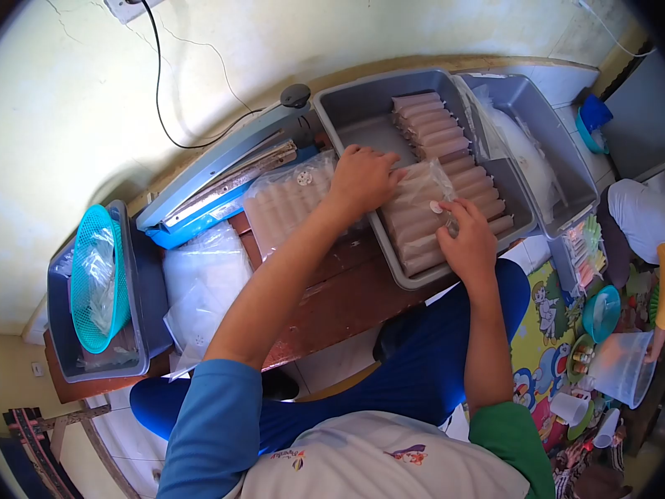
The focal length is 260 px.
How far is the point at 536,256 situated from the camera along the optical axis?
74.7cm

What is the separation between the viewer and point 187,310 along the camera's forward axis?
47.4 cm

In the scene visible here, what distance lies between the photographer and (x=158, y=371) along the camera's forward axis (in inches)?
17.79

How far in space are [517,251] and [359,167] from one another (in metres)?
0.772

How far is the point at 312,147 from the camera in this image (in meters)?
0.437

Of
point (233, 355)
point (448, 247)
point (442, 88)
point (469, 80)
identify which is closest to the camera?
point (233, 355)

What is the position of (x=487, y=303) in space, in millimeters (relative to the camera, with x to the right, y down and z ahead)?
(217, 72, 303)

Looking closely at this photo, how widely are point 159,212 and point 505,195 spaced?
67.4 centimetres

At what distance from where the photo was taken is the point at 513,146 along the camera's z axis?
1.519 feet

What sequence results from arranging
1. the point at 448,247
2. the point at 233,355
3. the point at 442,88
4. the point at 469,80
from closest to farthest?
the point at 233,355, the point at 448,247, the point at 469,80, the point at 442,88

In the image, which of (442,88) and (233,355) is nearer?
(233,355)

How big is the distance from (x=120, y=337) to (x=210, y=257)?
0.324 meters

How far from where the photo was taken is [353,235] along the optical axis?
1.595 feet

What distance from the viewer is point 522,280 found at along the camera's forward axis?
14.52 inches

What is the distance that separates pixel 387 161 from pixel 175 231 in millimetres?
428

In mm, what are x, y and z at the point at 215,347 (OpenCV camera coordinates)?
(-138, 115, 262)

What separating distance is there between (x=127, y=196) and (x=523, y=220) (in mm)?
924

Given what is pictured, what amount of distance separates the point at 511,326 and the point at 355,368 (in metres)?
0.493

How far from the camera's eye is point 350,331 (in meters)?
0.465

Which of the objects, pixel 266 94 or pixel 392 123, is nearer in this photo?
pixel 266 94

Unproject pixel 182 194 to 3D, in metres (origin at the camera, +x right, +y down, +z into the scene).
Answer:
(-0.266, -0.100, 0.391)

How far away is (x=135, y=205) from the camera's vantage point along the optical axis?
484 millimetres
